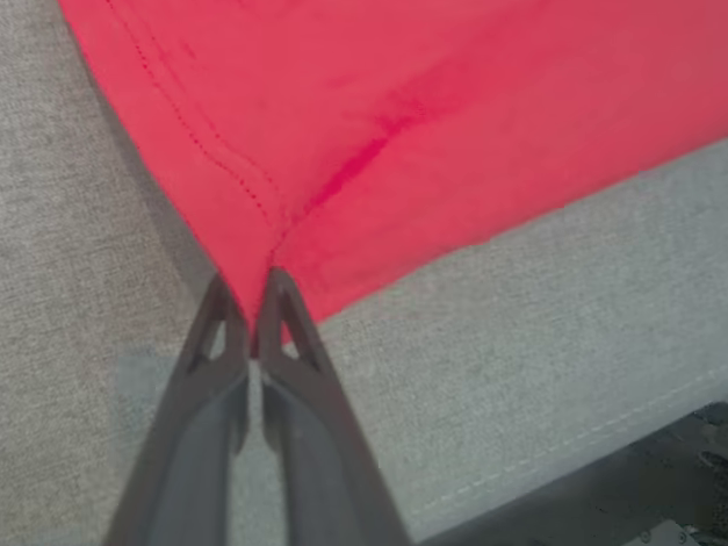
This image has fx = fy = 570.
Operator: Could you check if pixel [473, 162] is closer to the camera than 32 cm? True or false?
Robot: true
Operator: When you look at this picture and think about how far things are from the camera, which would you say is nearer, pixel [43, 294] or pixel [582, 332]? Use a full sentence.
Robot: Checking pixel [43, 294] against pixel [582, 332], the one with less depth is pixel [43, 294].
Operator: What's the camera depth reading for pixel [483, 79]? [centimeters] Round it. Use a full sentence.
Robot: From the viewpoint of this photo, pixel [483, 79] is 17 cm away.
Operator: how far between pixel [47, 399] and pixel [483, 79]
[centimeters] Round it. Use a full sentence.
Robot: Going straight from pixel [47, 399] to pixel [483, 79] covers 15 cm.
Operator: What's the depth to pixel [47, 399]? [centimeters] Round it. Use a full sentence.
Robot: The distance from the camera to pixel [47, 399] is 14 cm.
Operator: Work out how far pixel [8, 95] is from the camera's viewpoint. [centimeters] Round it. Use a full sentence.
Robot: In camera coordinates, pixel [8, 95] has a depth of 14 cm.
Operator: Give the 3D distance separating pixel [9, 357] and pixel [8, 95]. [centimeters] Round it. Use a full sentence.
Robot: A string stretched from pixel [9, 357] to pixel [8, 95] would measure 7 cm.
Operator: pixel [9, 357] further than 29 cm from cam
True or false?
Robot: false
